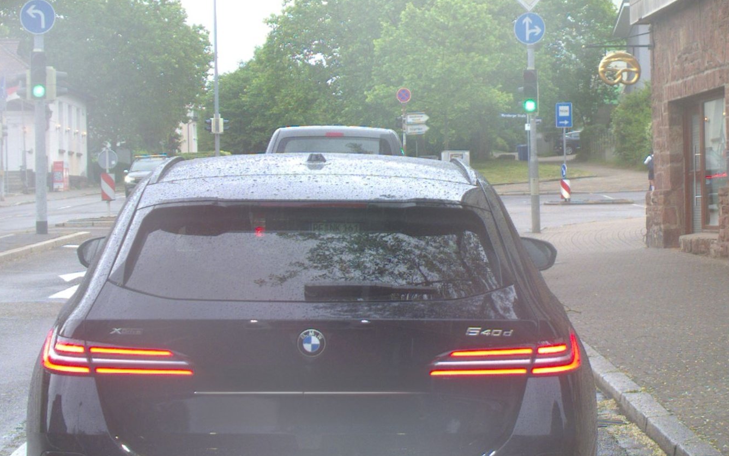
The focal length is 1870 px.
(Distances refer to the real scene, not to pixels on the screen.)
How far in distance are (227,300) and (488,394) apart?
2.68 ft

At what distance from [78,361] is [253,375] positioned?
52 cm

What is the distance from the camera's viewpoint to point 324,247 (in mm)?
5475

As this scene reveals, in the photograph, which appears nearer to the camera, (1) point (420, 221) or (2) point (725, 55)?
(1) point (420, 221)

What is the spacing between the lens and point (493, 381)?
5.50m

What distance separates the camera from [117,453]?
5.40 meters

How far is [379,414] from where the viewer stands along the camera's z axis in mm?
5446

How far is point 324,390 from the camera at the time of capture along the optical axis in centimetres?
546

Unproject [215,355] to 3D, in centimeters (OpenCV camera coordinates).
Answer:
(-44, 37, 551)

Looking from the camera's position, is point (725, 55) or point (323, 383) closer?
point (323, 383)

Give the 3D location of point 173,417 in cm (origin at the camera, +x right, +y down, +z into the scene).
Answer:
(-56, 55, 545)

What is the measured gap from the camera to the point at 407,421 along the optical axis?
545 cm

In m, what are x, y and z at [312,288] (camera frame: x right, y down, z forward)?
(-0.15, 0.18, 5.49)

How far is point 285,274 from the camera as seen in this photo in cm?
554

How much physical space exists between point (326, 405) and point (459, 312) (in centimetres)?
48

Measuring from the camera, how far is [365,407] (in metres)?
5.46

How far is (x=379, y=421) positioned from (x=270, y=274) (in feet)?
1.75

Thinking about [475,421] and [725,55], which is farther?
[725,55]

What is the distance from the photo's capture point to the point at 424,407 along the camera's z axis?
553 centimetres

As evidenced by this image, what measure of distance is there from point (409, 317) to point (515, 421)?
0.44 m

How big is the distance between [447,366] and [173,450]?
0.83 meters
